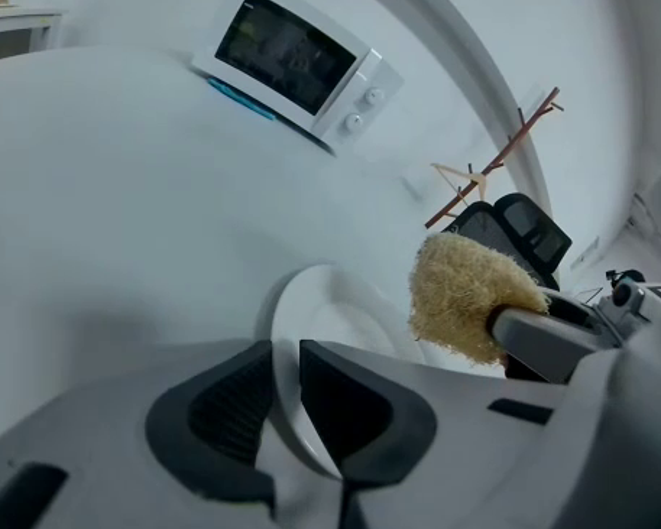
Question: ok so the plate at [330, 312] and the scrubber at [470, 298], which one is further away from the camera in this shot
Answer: Farther: the plate

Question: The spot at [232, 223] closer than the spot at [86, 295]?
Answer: no

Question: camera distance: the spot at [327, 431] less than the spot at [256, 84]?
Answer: yes

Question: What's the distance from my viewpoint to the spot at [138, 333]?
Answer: The spot at [138, 333] sits about 6.9 centimeters away.

